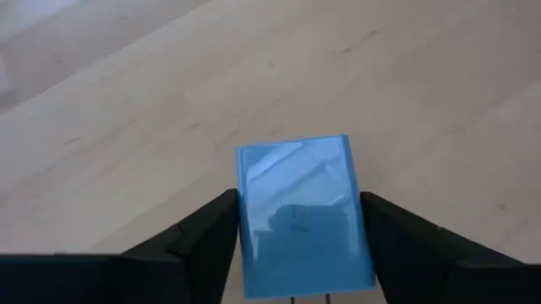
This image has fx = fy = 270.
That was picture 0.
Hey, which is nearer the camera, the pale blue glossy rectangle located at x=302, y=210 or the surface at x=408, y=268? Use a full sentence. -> Measured from the camera, the closer of the pale blue glossy rectangle located at x=302, y=210 and the surface at x=408, y=268 is the surface at x=408, y=268.
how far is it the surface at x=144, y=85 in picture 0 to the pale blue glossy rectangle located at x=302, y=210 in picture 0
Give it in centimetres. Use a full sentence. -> Measured point to point, the surface at x=144, y=85 in picture 0 and the pale blue glossy rectangle located at x=302, y=210 in picture 0 are 11.1 centimetres apart.
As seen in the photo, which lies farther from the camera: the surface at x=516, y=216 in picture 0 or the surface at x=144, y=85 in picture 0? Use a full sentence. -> Given the surface at x=516, y=216 in picture 0 and the surface at x=144, y=85 in picture 0, the farther one from the lens is the surface at x=144, y=85 in picture 0.
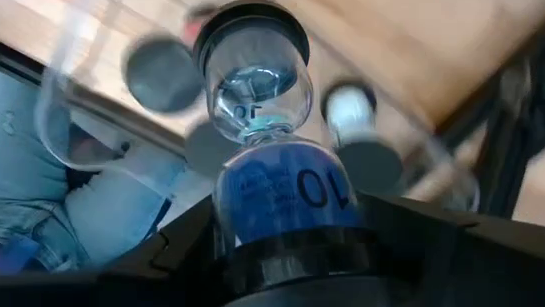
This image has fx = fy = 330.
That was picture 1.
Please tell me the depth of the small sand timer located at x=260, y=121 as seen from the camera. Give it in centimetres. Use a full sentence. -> Along the camera's viewing axis, the small sand timer located at x=260, y=121 is 10.8 centimetres out.
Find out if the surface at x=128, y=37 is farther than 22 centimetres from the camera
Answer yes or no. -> yes
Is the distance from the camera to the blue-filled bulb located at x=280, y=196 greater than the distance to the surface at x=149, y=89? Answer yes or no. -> no
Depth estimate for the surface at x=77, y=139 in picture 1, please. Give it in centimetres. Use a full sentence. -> The surface at x=77, y=139 in picture 1 lies at roughly 35.3 centimetres from the camera.
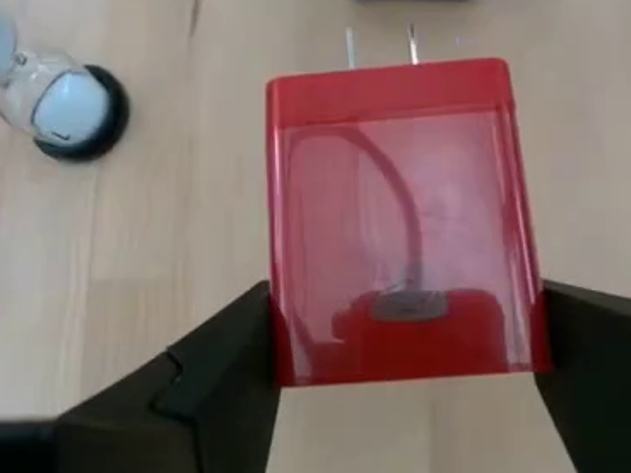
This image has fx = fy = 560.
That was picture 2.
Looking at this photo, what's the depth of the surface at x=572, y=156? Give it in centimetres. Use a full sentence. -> Looking through the camera, the surface at x=572, y=156 is about 21.4 centimetres away.
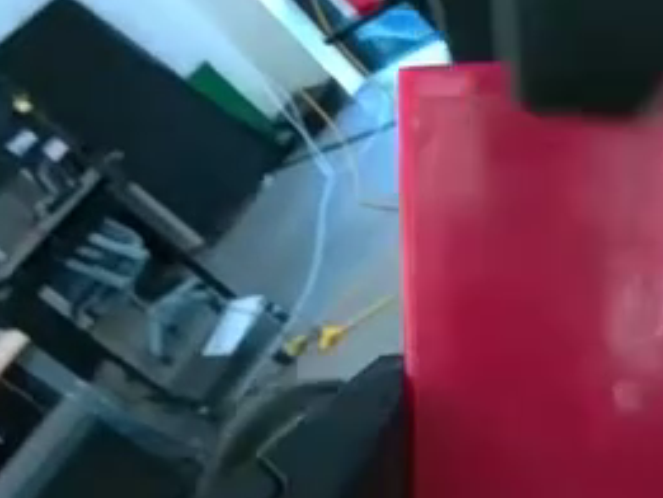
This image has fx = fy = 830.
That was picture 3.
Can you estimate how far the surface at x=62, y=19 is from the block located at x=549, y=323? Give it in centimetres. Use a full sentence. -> The Euclidean distance from the block located at x=549, y=323 to the surface at x=62, y=19 measures 546.8 centimetres.
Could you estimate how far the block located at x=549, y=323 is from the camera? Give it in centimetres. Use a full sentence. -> From the lens, the block located at x=549, y=323 is about 9.5 centimetres away.
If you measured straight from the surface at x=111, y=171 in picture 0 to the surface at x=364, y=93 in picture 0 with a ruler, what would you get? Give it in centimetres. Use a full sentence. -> The distance of the surface at x=111, y=171 in picture 0 from the surface at x=364, y=93 in picture 0 is about 13.3 centimetres.
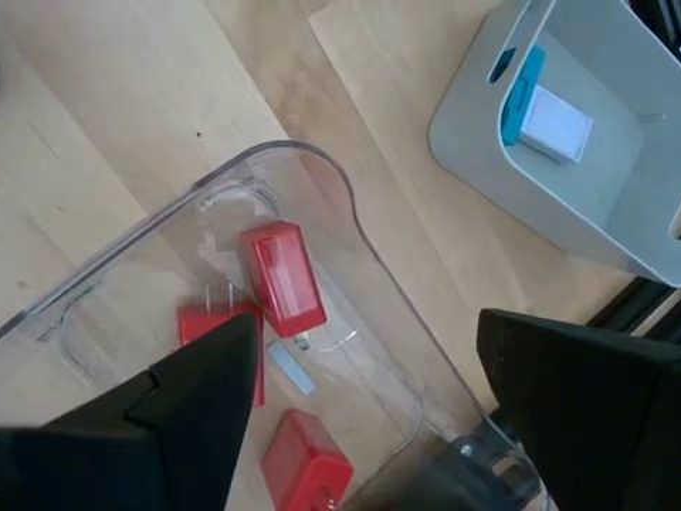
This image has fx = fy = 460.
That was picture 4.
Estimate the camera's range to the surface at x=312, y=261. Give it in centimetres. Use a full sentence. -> The estimated depth of the surface at x=312, y=261 from the camera is 29.4 centimetres.
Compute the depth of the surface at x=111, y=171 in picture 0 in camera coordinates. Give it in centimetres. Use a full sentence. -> The camera is separated from the surface at x=111, y=171 in picture 0 by 13.6 centimetres.
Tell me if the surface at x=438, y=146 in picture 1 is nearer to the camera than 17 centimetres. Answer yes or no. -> no
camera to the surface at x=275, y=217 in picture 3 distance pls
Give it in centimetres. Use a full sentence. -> The depth at the surface at x=275, y=217 in picture 3 is 488.0 centimetres.
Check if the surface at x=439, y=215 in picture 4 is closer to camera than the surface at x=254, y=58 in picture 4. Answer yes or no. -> no
